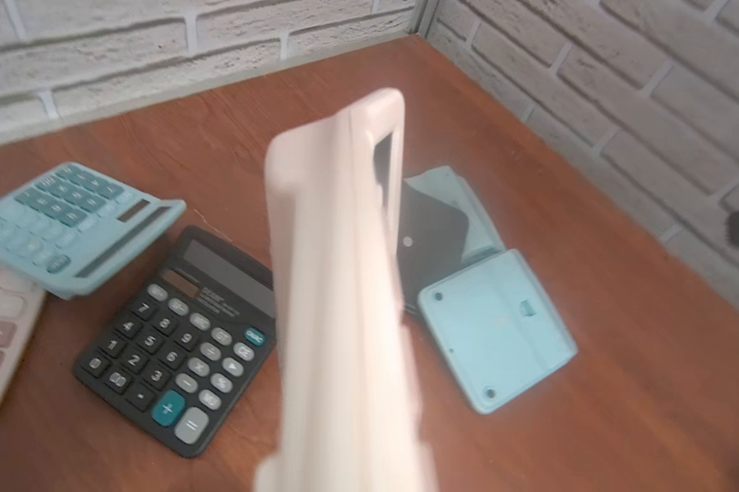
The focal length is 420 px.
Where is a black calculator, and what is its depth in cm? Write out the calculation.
Location: (175, 358)
Opposite edges: (132, 299), (251, 380)
Size in pixels = √((251 - 132)² + (380 - 299)²) = 144 px
Actual size ≈ 11.6 cm
Depth = focal length × actual size / size in pixels = 420 × 11.6 / 144 = 33.8 cm
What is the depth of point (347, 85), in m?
0.596
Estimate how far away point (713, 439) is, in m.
0.420
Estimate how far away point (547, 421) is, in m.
0.391
